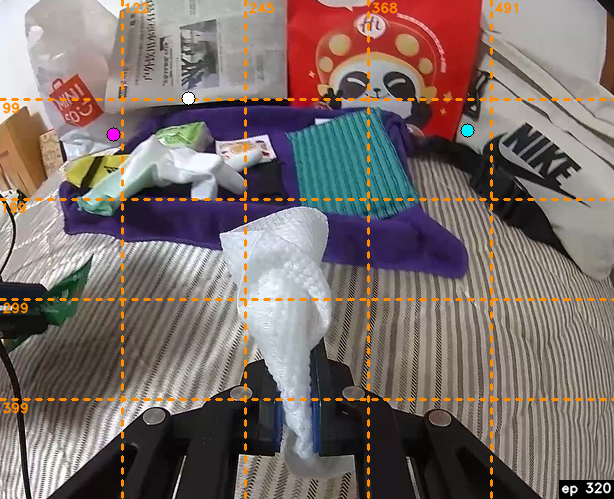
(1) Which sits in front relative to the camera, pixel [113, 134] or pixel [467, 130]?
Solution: pixel [467, 130]
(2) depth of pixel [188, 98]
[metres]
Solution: 0.332 metres
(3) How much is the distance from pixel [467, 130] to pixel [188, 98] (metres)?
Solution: 0.376 metres
